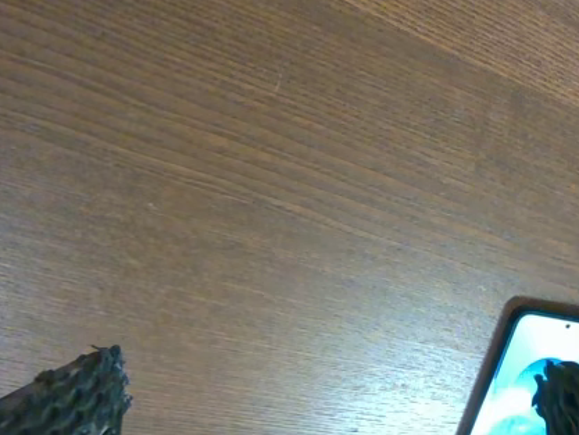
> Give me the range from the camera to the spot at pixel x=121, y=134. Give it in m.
~0.217 metres
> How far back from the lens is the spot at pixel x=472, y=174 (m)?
~0.242 metres
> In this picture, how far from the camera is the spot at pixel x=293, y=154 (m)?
~0.228 metres
